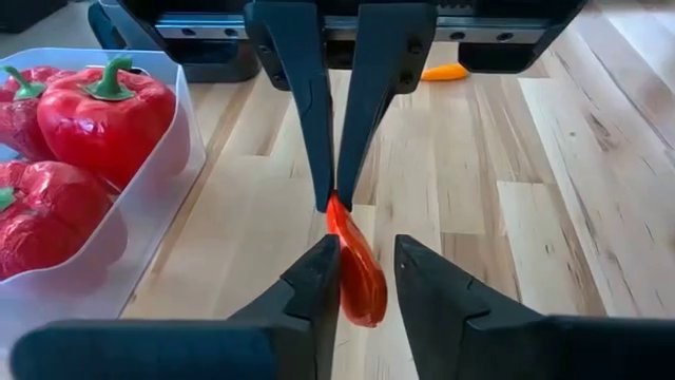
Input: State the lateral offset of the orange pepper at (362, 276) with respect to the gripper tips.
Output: Left: 0.004 m
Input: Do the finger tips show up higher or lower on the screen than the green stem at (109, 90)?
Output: Lower
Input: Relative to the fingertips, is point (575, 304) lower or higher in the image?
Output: Lower
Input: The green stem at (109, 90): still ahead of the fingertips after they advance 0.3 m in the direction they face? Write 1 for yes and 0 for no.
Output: 0
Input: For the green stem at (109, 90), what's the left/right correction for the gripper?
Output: Left: 0.152 m
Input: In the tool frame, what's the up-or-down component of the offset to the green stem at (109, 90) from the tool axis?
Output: Up: 0.044 m
